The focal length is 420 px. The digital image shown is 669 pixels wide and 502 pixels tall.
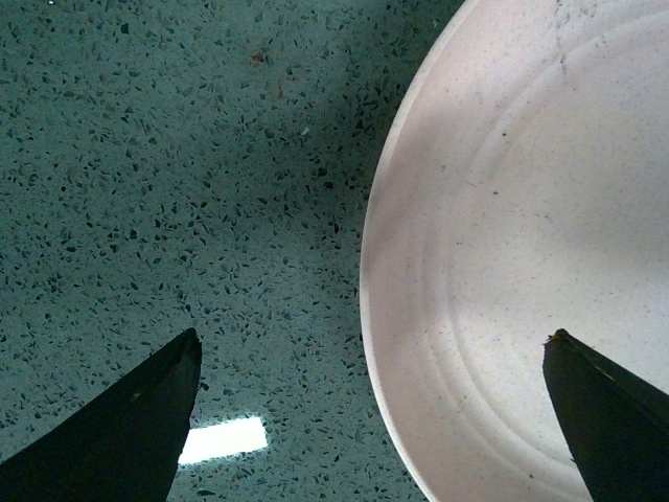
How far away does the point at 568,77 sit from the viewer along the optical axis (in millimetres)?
128

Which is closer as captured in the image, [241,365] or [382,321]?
[382,321]

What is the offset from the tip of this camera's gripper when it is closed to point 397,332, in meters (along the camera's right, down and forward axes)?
(0.010, 0.001, 0.022)

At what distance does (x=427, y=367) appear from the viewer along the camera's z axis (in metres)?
0.13

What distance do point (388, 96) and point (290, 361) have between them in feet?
0.31

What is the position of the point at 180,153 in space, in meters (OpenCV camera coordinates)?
(-0.051, -0.034, 0.138)

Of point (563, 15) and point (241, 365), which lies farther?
point (241, 365)

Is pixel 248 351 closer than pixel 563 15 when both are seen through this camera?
No

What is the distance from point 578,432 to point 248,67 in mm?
135

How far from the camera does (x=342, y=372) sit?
5.77 inches

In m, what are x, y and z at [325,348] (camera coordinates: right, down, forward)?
(-0.003, 0.032, 0.146)

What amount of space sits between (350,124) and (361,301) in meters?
0.06

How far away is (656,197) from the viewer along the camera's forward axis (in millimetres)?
134

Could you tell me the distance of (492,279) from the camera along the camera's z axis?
139 millimetres

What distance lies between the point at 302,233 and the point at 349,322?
1.36 inches

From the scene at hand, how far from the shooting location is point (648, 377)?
142mm

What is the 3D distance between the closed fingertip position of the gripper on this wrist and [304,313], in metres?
0.05

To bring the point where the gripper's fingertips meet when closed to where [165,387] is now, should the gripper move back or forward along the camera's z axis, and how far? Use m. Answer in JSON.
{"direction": "back", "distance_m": 0.021}

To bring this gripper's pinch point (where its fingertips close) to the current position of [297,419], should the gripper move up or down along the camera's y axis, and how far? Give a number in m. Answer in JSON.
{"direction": "down", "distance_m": 0.037}

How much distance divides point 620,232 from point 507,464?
0.09 metres

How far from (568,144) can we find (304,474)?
0.14 metres

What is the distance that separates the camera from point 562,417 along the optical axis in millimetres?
93

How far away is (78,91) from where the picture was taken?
0.445 feet

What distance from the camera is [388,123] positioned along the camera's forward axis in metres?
0.14

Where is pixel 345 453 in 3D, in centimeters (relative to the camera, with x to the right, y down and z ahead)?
(0.4, 7.1, 15.1)
